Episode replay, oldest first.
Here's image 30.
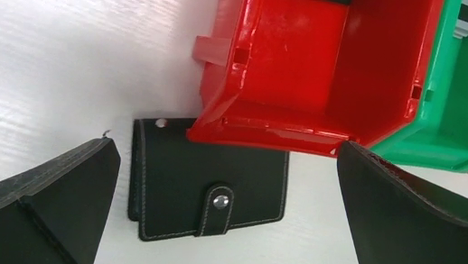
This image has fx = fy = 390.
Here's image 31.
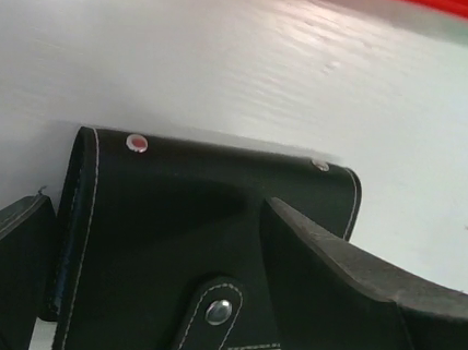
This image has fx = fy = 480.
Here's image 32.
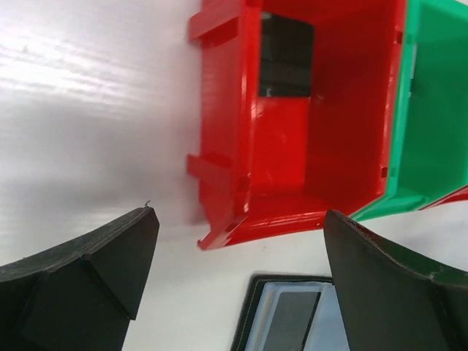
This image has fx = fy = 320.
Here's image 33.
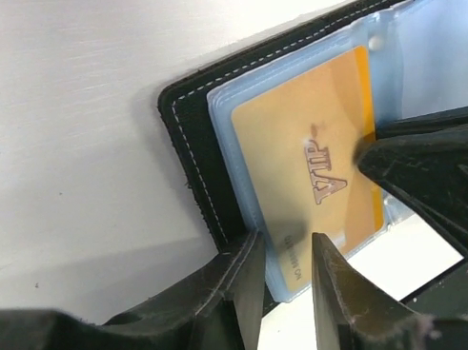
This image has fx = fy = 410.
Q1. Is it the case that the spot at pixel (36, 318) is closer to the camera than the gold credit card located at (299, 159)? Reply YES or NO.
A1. YES

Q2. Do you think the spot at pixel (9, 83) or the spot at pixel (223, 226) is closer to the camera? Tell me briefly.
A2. The spot at pixel (9, 83) is closer.

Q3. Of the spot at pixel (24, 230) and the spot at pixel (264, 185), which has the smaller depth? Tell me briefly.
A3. Going with the spot at pixel (24, 230).

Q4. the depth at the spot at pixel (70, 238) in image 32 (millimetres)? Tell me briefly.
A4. About 203 mm.

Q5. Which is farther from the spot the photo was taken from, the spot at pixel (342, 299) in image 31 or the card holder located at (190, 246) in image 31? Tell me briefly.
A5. I think the card holder located at (190, 246) in image 31.

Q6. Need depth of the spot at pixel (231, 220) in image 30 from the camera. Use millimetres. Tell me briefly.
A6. It's 272 mm away.

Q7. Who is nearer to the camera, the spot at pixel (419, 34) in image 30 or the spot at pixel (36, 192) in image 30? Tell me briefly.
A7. The nearer one is the spot at pixel (36, 192) in image 30.

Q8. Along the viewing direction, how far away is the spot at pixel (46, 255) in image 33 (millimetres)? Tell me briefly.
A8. Depth: 122 mm.

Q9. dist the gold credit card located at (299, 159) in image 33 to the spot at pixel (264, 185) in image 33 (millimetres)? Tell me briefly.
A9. It's about 15 mm.

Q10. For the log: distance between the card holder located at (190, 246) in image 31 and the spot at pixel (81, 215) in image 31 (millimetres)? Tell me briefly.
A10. Around 38 mm, point to point.

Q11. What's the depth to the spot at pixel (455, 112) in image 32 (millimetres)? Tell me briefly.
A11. Approximately 281 mm.

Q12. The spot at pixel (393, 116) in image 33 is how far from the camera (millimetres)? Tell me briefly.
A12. That's 158 mm.

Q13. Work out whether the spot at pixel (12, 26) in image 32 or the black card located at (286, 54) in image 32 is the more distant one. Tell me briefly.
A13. I'd go with the black card located at (286, 54) in image 32.

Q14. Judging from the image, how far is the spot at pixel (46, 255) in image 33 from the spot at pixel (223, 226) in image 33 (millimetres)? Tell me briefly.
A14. Approximately 52 mm.

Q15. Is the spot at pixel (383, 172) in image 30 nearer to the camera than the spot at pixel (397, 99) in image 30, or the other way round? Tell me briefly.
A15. It looks like the spot at pixel (383, 172) in image 30 is nearer.

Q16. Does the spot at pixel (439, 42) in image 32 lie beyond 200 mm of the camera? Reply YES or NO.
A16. YES

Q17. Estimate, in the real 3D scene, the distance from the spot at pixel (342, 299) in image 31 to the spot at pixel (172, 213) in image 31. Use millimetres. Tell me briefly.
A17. Straight line: 74 mm.

